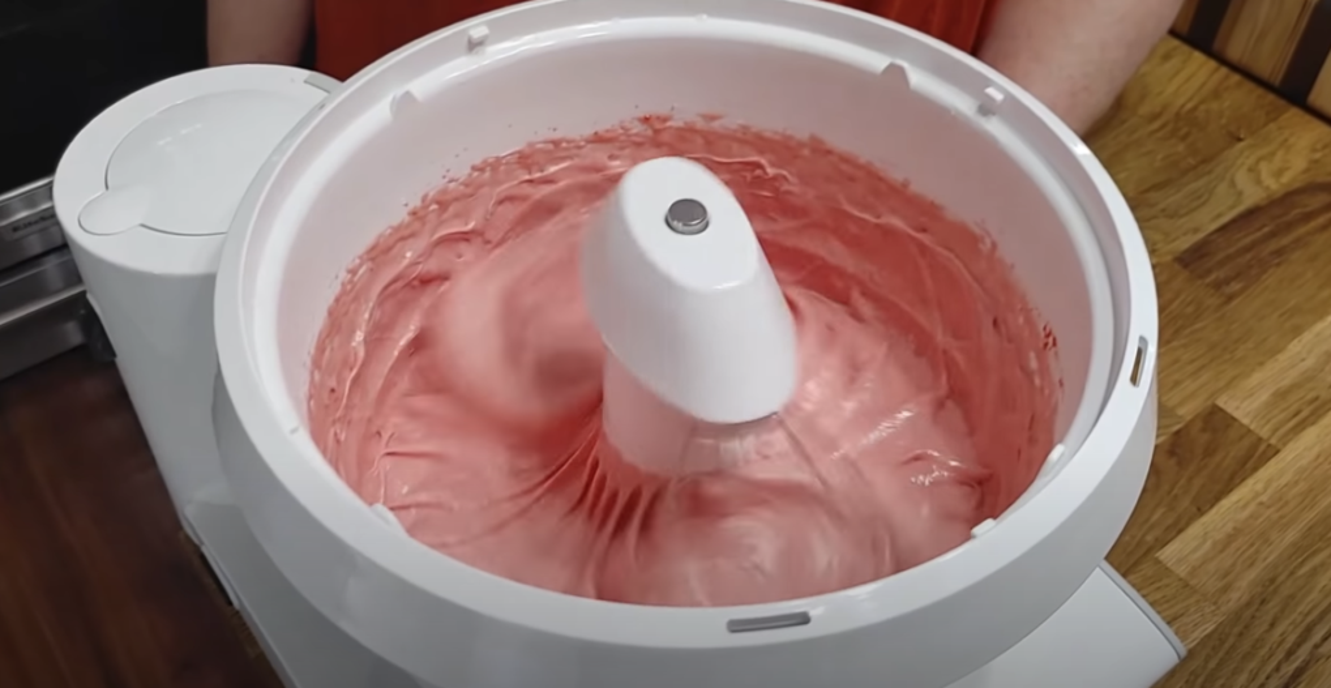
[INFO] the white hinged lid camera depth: 59 cm
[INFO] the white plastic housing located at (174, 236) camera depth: 57 cm
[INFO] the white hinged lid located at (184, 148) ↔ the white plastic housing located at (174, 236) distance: 4 cm
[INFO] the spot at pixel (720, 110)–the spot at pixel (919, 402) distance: 12 cm
